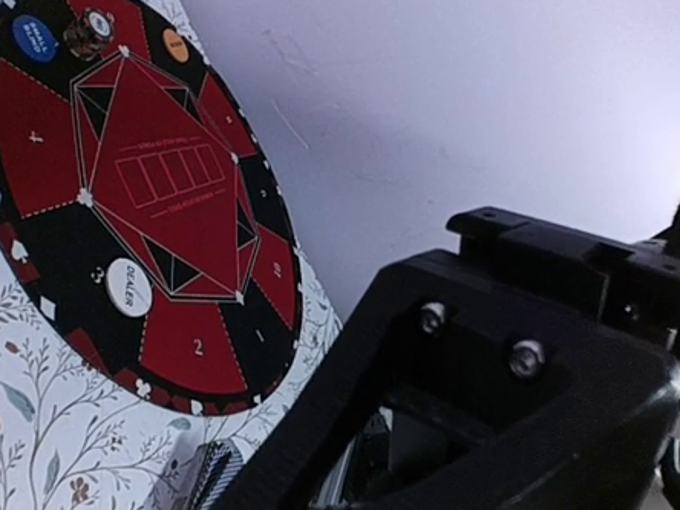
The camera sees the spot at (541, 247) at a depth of 4.0 in.
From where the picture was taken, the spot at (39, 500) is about 9.4 in away.
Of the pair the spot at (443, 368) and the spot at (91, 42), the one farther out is the spot at (91, 42).
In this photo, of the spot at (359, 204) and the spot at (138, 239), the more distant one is the spot at (359, 204).
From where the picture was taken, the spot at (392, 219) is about 29.9 in away.
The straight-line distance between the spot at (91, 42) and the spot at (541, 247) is 18.0 in.
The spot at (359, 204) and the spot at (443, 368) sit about 26.4 in from each other.
